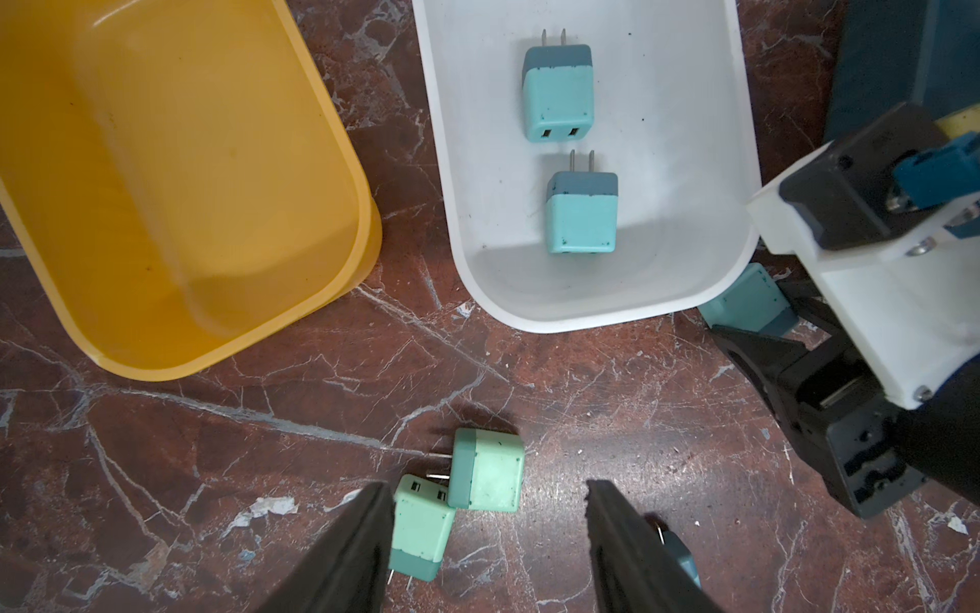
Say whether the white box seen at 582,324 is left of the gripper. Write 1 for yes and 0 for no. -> 0
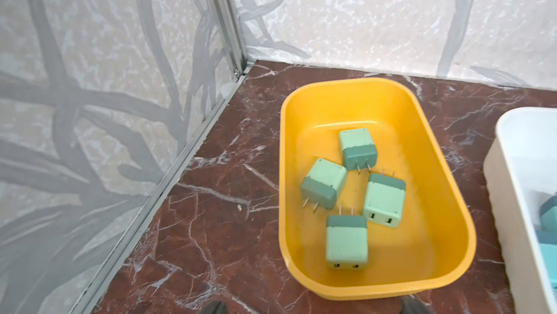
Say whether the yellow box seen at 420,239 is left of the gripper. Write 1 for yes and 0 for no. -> 0
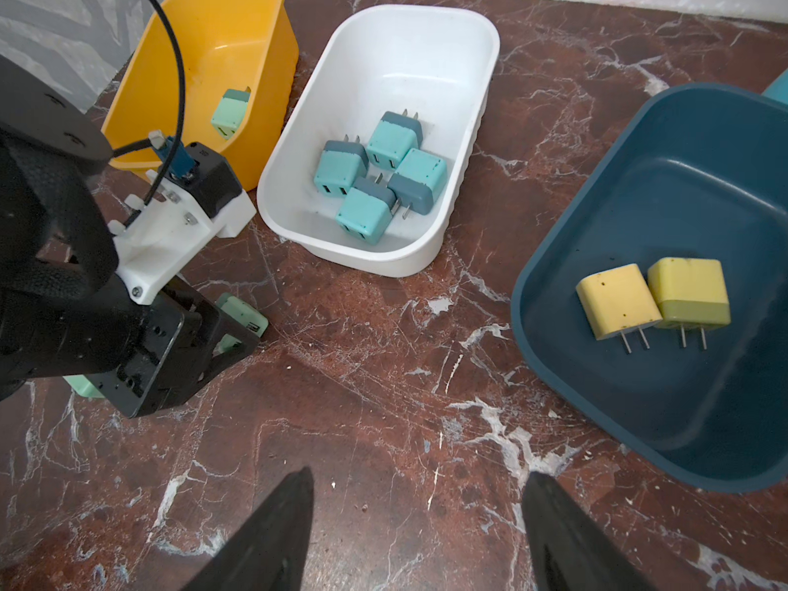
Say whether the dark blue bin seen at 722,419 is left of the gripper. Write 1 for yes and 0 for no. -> 0
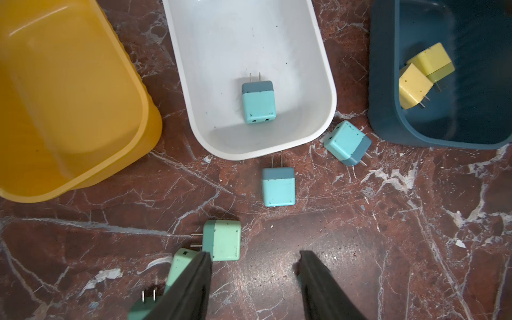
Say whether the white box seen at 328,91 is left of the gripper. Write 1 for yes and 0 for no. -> 0
